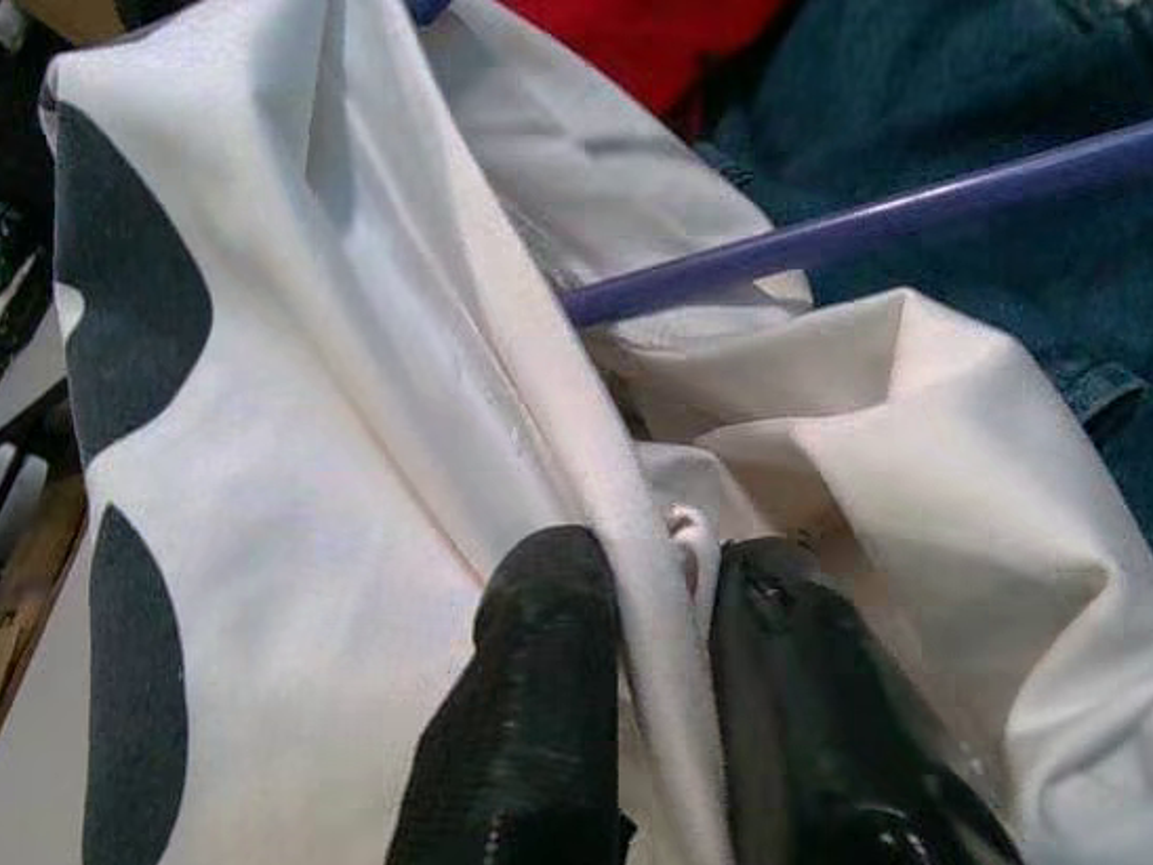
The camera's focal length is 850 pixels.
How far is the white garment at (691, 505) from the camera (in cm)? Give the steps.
Actual span ≈ 14.9 cm
Endpoints: (93, 505), (1122, 505)
Apparent span = 1122 − 93 = 1029 px
Depth = focal length × actual span ÷ apparent span = 850 × 14.9 ÷ 1029 = 12.3 cm
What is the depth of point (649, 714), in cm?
8.3
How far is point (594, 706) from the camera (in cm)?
6.7
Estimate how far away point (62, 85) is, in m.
0.135
